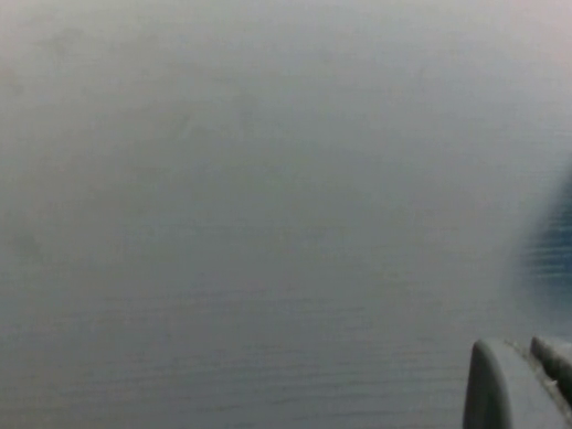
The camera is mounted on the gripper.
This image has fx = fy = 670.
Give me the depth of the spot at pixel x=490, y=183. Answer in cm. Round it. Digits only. 25
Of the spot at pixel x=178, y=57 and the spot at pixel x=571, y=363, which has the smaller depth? spot at pixel x=571, y=363
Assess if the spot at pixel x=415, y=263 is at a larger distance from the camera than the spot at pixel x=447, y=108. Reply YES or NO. NO.
